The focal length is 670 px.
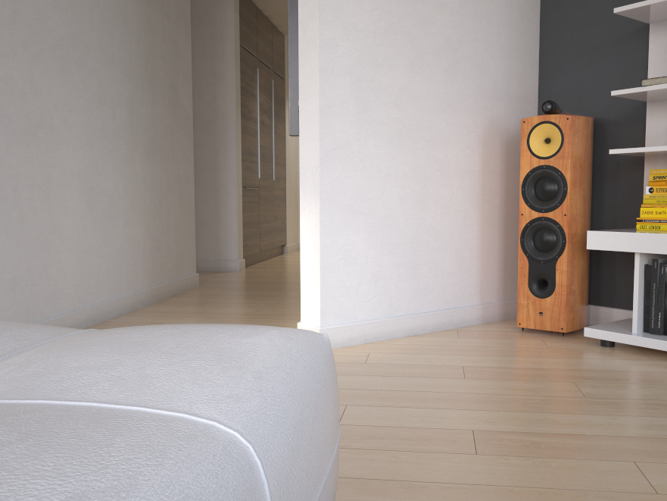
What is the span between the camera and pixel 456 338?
3.06 meters

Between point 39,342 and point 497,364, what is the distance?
190cm

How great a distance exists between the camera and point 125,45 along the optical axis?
3.81 meters

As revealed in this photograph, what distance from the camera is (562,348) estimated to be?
2839mm

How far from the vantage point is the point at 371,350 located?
282 cm

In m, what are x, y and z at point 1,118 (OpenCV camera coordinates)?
(-1.33, -0.53, 2.75)

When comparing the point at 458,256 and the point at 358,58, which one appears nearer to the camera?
the point at 358,58

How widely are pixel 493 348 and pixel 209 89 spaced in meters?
3.96

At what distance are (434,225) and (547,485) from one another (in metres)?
1.83

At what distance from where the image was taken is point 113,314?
3650mm

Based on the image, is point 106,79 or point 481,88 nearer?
point 481,88

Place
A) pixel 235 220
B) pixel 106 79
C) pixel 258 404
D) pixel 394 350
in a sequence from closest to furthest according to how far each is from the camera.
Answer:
1. pixel 258 404
2. pixel 394 350
3. pixel 106 79
4. pixel 235 220

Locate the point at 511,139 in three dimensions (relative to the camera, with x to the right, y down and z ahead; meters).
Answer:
(0.93, -0.58, 3.48)

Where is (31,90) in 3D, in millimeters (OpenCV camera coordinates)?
(-1303, -689, 2943)

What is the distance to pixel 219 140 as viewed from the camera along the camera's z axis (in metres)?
5.92

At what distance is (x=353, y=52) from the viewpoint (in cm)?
285

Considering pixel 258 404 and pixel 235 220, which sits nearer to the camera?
pixel 258 404

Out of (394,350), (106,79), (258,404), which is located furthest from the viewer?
(106,79)

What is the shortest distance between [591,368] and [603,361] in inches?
5.2

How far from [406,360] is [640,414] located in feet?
3.05

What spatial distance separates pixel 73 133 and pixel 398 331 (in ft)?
5.98

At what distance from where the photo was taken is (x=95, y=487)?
496 mm

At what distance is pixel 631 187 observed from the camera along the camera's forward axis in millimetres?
3183
